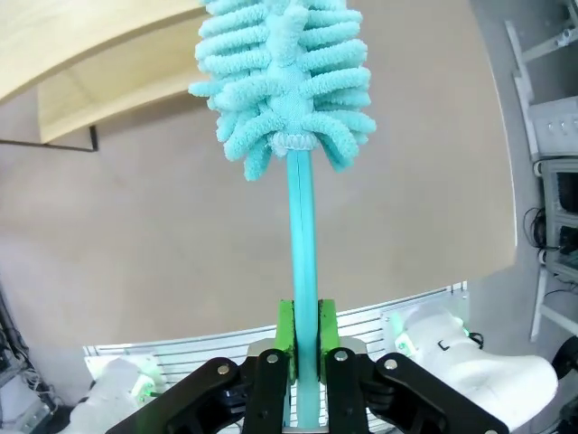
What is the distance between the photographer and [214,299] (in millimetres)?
605

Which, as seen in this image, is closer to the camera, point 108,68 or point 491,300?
point 108,68

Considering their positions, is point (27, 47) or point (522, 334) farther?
point (522, 334)

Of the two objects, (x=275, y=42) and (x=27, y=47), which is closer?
(x=275, y=42)

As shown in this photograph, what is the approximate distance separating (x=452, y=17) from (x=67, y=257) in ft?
3.095

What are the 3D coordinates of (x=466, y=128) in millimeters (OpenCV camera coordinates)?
(331, -174, 506)

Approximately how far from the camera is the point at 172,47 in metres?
0.388

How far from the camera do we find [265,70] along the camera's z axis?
0.132 metres

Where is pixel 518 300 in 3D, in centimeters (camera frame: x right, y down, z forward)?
(118.4, 36.7, 130.7)

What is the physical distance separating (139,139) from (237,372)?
58.2 centimetres

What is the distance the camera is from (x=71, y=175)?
1.978ft

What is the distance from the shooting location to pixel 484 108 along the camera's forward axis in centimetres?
49.5

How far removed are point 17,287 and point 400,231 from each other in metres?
0.934

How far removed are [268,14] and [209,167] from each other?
1.502 ft

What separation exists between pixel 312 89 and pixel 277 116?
1.8 cm

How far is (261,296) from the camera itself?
1.947ft

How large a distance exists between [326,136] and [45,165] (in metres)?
0.738

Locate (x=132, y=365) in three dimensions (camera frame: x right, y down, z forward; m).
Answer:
(-0.333, 0.313, 0.646)

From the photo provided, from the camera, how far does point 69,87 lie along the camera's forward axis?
0.418 metres

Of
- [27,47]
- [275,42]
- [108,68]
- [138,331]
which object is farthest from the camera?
[138,331]

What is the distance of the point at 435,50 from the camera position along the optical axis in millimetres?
490

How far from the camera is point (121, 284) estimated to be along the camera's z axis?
2.051 ft

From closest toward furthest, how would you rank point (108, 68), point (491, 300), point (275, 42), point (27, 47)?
point (275, 42) → point (27, 47) → point (108, 68) → point (491, 300)
